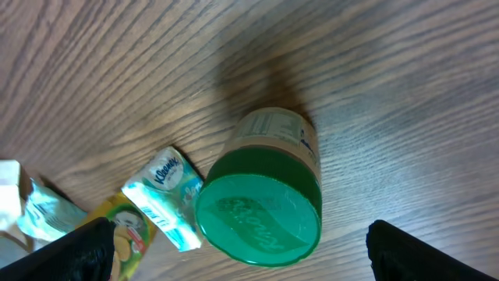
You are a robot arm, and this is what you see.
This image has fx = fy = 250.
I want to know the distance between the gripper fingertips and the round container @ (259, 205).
2.9 centimetres.
